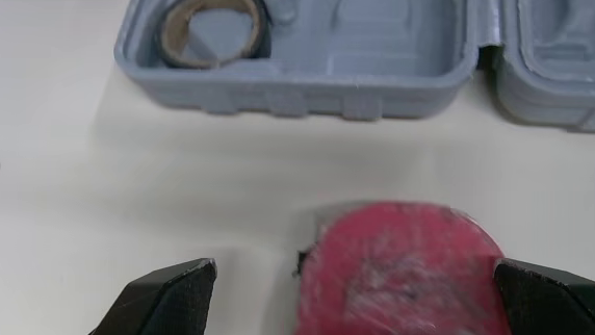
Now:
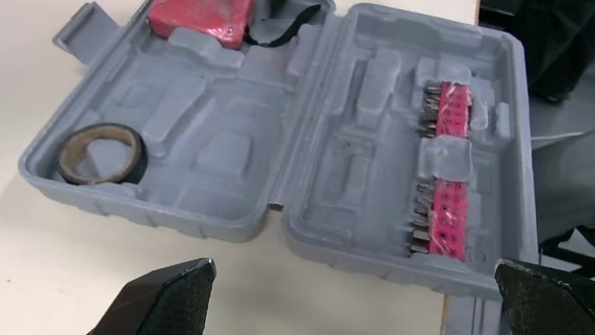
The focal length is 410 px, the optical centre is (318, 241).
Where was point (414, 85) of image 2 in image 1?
out of view
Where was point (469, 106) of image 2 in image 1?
out of view
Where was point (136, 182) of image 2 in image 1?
[269, 57]
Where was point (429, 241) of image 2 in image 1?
out of view
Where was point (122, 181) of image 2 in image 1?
[254, 57]
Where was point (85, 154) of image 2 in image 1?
[189, 34]
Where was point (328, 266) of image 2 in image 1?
[565, 130]
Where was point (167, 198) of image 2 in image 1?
[317, 72]
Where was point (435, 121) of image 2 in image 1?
out of view
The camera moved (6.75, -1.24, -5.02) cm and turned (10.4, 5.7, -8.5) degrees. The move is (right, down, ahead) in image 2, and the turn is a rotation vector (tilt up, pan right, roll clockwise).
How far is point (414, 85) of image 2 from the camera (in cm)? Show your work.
Same point in image 1: out of view, so can't triangulate
Depth: about 25.7 cm
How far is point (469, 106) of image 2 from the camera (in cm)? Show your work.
Same point in image 1: out of view, so can't triangulate
Depth: about 24.4 cm
